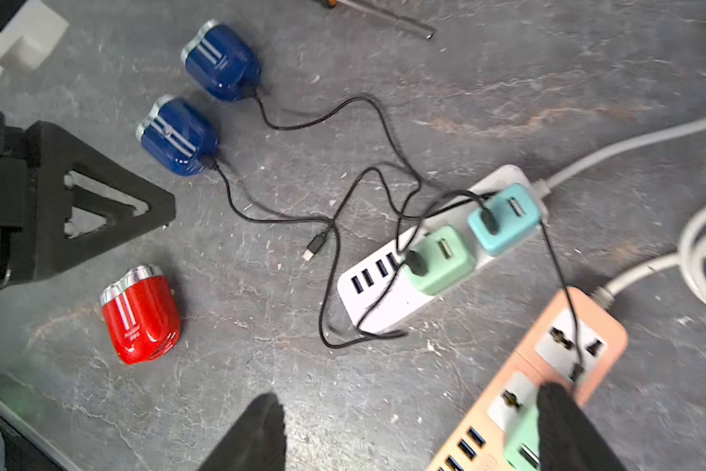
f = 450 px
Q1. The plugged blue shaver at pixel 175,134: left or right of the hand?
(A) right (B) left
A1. (B)

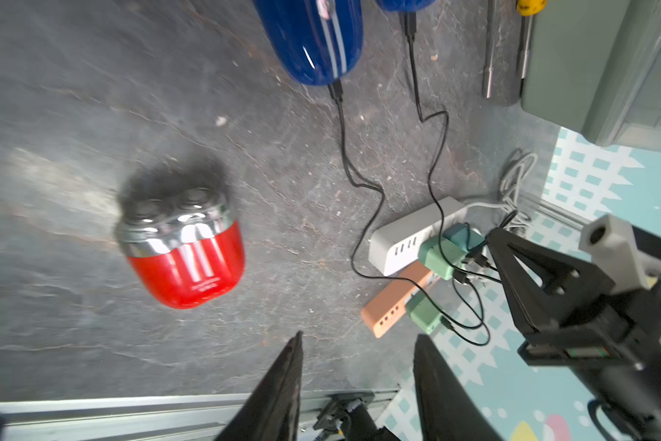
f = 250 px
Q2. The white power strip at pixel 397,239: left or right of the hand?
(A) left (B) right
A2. (B)

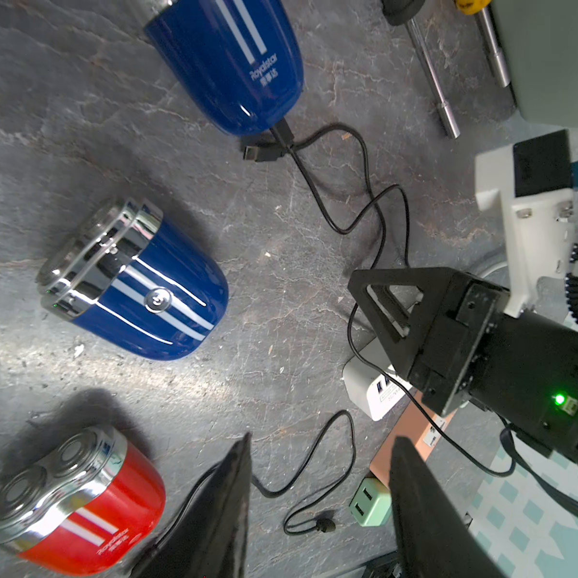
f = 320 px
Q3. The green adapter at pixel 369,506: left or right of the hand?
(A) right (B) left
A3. (A)

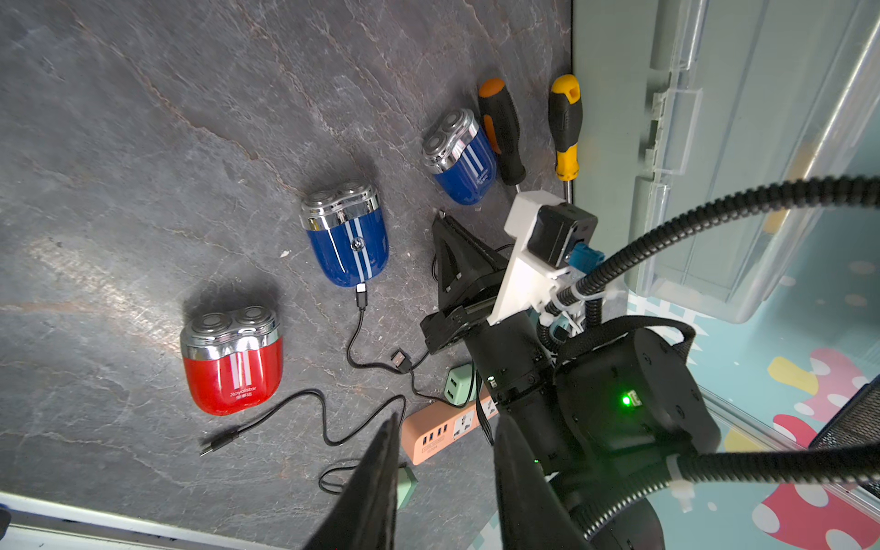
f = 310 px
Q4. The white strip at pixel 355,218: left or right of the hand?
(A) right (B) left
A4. (B)

